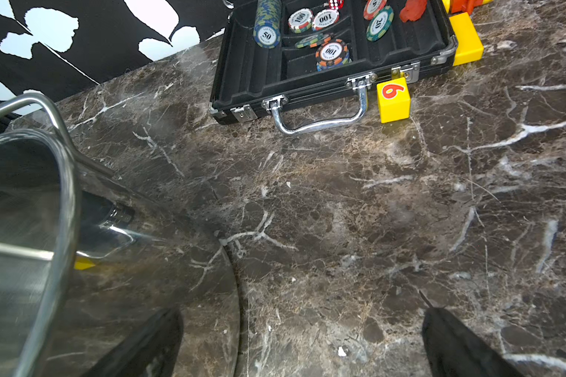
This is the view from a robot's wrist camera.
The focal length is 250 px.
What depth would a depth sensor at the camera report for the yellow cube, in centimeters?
24.1 cm
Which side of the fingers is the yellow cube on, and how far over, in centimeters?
8.9 cm to the right
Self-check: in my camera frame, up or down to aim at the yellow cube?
Up
